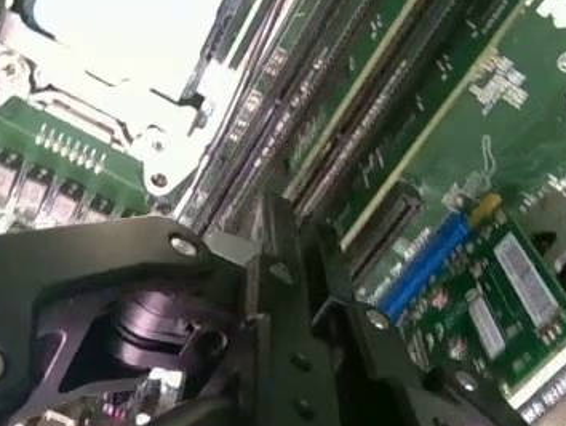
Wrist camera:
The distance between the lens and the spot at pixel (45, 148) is 194 mm.
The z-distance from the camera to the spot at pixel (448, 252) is 196 mm.
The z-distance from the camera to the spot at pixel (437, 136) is 190 mm.
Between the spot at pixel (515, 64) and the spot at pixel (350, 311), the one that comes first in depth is the spot at pixel (350, 311).
